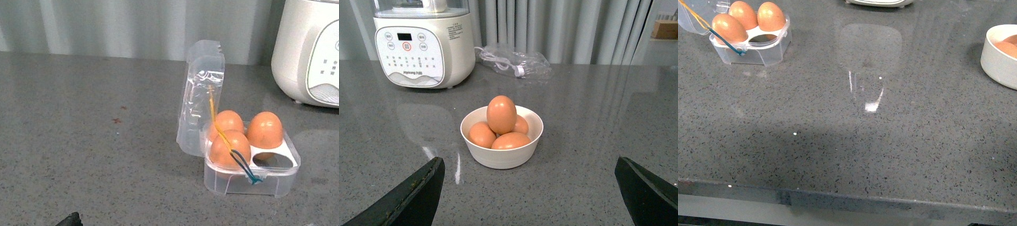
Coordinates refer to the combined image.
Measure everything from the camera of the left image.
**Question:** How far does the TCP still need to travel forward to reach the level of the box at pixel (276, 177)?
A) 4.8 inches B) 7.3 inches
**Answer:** B

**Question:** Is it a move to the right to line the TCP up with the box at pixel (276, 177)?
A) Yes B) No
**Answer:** A

